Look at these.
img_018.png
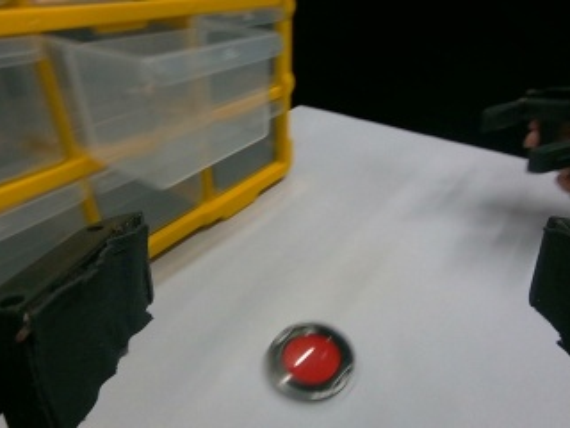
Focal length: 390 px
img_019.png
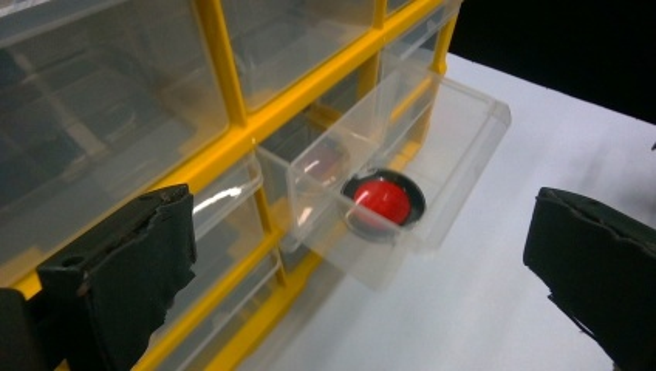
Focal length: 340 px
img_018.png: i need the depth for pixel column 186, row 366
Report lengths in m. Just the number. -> 0.279
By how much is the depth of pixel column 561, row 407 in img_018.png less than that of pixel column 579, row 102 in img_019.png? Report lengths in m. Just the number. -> 0.266
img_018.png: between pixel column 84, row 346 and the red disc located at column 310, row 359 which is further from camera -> red disc located at column 310, row 359
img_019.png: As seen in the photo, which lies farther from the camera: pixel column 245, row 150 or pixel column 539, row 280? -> pixel column 539, row 280
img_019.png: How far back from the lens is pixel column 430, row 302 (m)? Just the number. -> 0.323
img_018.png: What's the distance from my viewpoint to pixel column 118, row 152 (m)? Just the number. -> 0.258
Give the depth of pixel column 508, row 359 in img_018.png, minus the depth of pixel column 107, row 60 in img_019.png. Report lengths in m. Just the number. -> 0.172
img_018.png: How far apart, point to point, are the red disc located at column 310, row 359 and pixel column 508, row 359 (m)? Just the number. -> 0.150
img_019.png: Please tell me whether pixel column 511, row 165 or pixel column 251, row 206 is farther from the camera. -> pixel column 511, row 165
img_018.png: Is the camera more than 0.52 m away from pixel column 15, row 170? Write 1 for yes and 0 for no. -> 0
